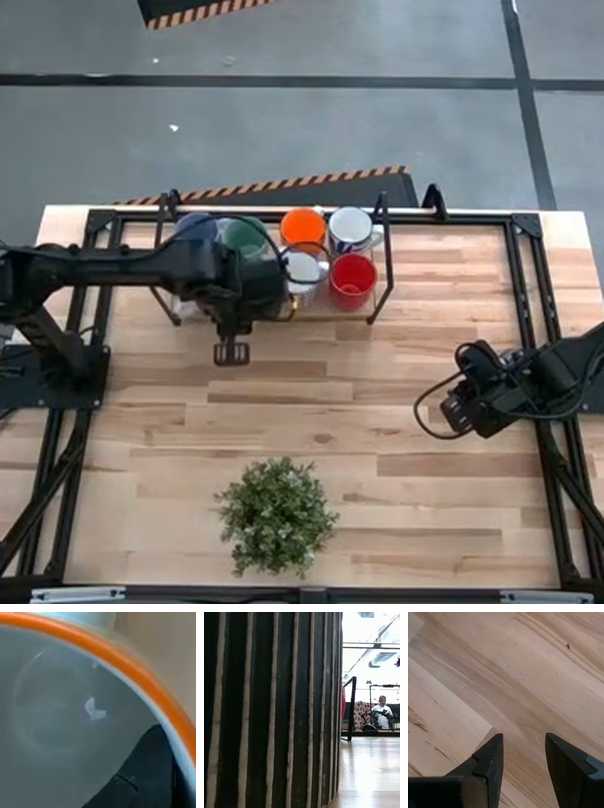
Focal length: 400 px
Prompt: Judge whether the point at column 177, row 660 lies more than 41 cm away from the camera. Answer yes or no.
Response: No

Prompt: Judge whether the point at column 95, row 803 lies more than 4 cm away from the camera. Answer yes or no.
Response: Yes

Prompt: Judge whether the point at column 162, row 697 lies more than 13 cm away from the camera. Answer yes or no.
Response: No

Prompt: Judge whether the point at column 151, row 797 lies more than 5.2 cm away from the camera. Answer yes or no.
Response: Yes

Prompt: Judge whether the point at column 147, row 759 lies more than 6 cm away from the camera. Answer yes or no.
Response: Yes

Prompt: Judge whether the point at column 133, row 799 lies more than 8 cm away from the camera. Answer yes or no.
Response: No

